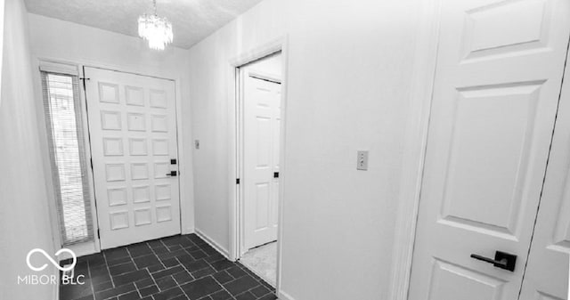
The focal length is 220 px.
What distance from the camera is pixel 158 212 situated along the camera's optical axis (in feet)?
9.78

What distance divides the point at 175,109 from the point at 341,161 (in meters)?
2.48

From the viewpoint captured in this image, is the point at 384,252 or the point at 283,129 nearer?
the point at 384,252

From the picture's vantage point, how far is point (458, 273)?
3.48 ft

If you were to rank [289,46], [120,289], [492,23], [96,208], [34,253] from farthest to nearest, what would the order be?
[96,208] → [120,289] → [289,46] → [34,253] → [492,23]

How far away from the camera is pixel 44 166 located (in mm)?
2154

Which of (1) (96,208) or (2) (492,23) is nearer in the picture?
(2) (492,23)

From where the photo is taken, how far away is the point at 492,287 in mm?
978

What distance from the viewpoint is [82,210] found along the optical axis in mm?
2529

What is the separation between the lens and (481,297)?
1.01 meters

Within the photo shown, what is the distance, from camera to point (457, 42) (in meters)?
1.00

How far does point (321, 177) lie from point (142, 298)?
187 cm

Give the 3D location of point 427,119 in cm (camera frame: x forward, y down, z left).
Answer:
(109, -15, -70)

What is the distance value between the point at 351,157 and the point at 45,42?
3.16 metres

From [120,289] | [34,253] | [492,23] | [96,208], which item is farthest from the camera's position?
[96,208]

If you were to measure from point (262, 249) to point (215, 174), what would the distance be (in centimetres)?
109

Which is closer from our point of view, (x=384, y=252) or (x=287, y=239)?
(x=384, y=252)

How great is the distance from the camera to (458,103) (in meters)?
1.02

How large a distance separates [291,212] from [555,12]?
1688mm

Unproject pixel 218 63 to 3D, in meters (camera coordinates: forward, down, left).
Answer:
(2.52, -0.97, 0.75)

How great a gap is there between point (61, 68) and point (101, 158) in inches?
39.3

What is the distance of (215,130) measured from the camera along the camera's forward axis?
8.73 feet

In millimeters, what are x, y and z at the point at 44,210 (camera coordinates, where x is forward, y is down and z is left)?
(1739, 471, 1873)
